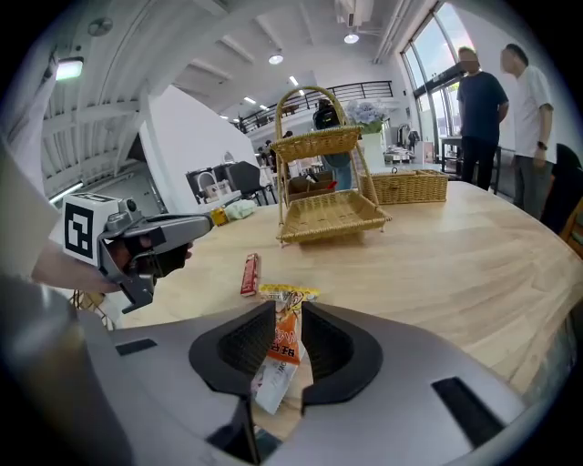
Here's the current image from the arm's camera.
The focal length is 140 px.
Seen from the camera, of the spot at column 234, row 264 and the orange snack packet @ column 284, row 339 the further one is the spot at column 234, row 264.
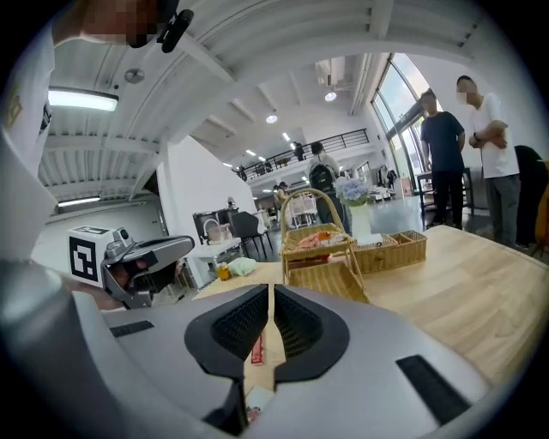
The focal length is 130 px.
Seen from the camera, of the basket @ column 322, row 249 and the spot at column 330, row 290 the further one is the spot at column 330, row 290.
